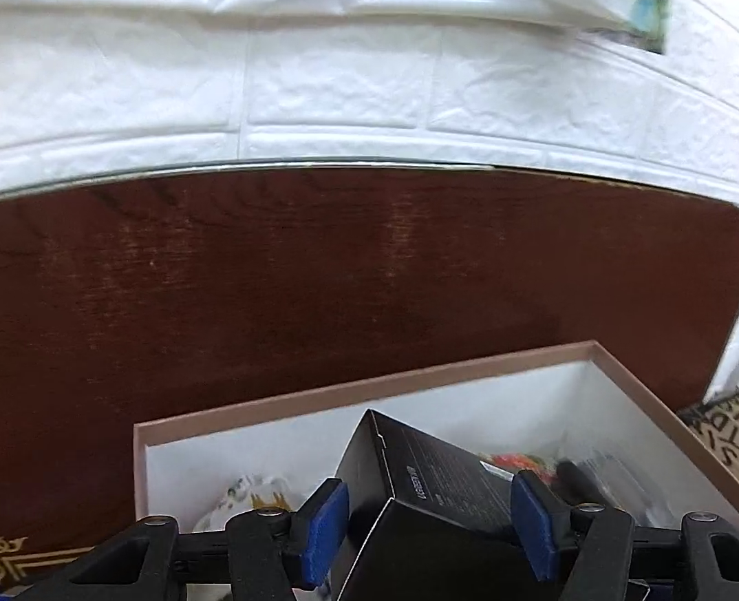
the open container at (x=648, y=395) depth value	293 mm
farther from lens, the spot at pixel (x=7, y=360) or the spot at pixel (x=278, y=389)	the spot at pixel (x=278, y=389)
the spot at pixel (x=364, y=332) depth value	288 mm
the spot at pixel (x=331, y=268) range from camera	263 mm
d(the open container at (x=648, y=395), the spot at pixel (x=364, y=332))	187 mm
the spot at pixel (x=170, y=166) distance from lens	221 mm
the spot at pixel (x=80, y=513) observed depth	264 mm
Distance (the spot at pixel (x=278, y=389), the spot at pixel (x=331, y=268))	76 mm
